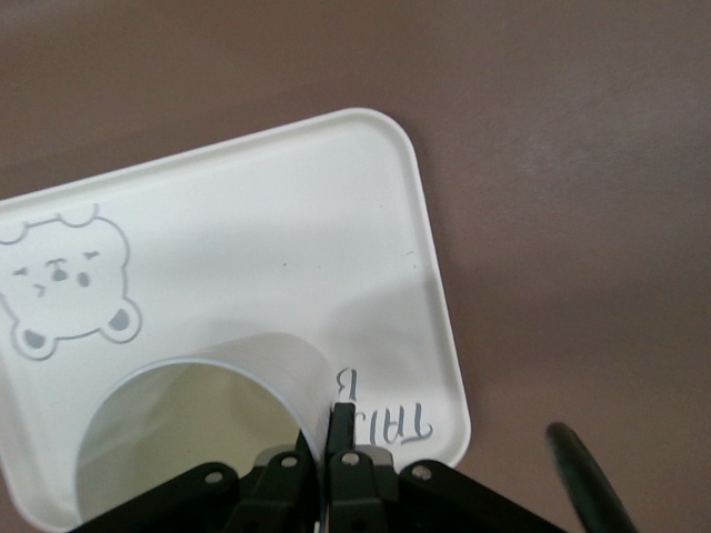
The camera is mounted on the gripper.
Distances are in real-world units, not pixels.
distance from pixel (282,381) to pixel (231,359): 19 mm
farther item, pixel (219,49) vs pixel (282,381): Pixel (219,49)
pixel (523,238) depth estimate: 247 mm
est. distance pixel (493,244) to pixel (256,169): 146 mm
Distance (pixel (523,238), pixel (219,49)): 207 mm
pixel (613,461) z-depth: 258 mm
